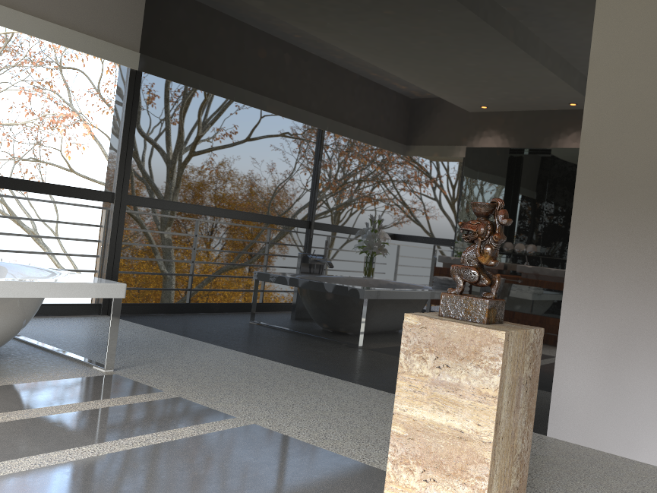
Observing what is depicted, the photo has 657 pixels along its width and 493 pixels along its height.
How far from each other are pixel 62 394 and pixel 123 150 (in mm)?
3135

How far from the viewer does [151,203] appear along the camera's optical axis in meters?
5.73

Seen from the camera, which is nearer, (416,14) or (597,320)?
(597,320)

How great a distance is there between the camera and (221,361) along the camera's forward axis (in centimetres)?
451

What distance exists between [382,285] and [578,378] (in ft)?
4.28

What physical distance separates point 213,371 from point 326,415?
3.37ft

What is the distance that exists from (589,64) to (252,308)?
277cm

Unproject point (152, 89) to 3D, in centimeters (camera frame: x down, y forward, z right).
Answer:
(-135, 583, -152)

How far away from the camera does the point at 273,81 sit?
492cm

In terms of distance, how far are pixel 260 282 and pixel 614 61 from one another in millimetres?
2732

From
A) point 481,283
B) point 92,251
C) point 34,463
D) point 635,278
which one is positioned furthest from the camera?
point 92,251

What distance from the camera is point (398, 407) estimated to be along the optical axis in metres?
2.01

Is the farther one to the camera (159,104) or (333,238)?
(159,104)

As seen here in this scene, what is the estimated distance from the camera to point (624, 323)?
10.8 ft

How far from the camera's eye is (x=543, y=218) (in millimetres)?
3590

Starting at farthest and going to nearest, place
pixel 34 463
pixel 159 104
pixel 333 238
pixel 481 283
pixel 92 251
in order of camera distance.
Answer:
pixel 92 251 > pixel 159 104 > pixel 333 238 > pixel 34 463 > pixel 481 283

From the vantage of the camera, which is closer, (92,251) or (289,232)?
(289,232)

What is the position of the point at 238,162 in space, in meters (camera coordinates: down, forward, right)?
(-0.63, 5.10, -0.68)

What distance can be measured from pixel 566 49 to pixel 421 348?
2319 millimetres

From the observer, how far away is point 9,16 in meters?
5.09

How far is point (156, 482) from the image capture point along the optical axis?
7.63 feet

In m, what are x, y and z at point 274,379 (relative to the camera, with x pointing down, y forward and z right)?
(0.81, 4.15, -0.33)

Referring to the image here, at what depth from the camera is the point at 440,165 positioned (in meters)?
4.01
